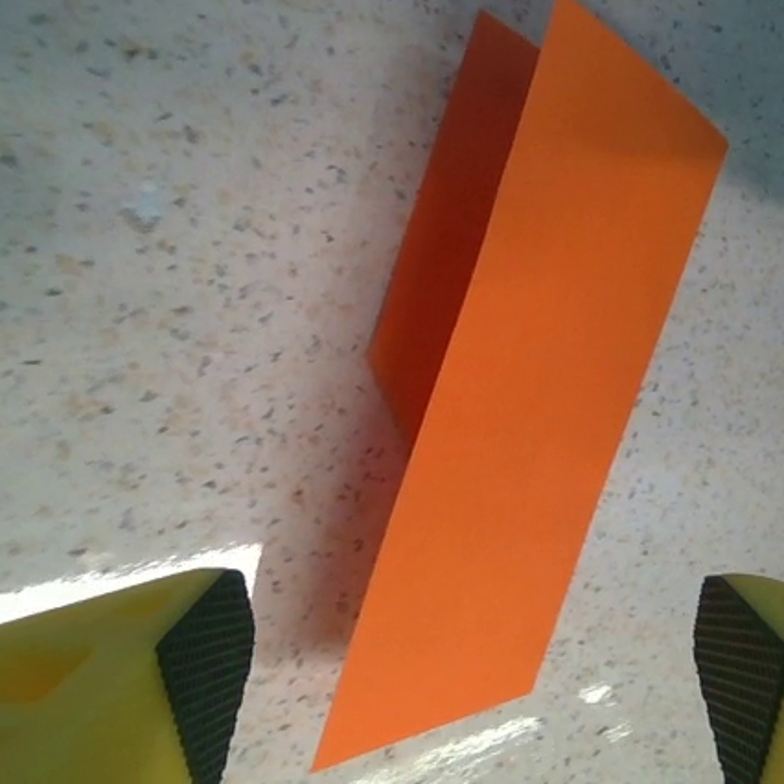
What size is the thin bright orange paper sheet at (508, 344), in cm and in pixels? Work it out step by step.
Actual span: about 19.1 cm
Endpoints: (363, 752), (618, 40)
Span in the image = sqrt((618 - 363)^2 + (752 - 40)^2) = 756 px
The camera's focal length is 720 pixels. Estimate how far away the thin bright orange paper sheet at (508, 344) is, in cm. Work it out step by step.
Depth = focal length * actual span / span in the image = 720 * 19.1 / 756 = 18.2 cm
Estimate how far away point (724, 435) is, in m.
0.28
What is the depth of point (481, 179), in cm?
19.4
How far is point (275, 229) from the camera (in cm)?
17.0
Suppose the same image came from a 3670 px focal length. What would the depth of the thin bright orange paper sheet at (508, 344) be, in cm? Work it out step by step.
Depth = focal length * actual span / span in the image = 3670 * 19.1 / 756 = 92.7 cm
